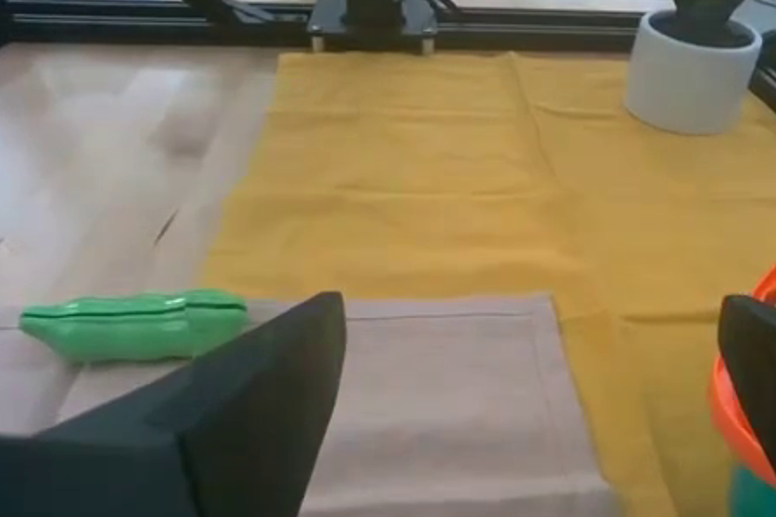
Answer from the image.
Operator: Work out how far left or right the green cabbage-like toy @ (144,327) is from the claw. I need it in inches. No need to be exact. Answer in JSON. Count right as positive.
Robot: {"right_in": -6}
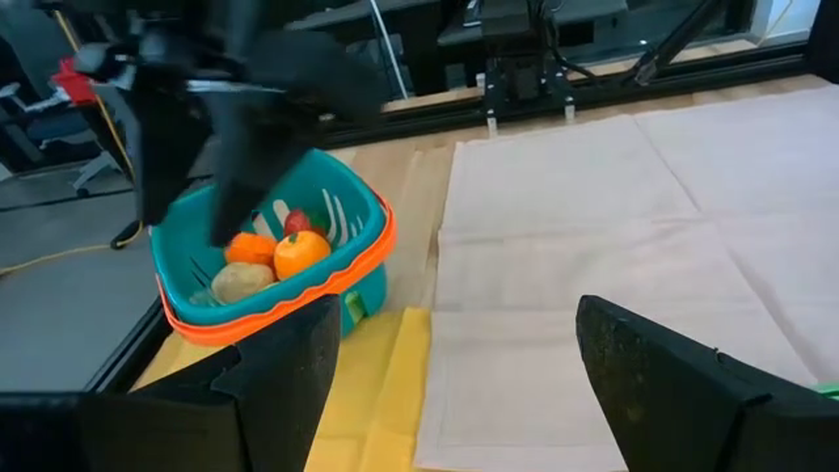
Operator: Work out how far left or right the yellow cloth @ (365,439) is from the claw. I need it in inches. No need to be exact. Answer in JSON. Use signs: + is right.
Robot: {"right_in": -2}
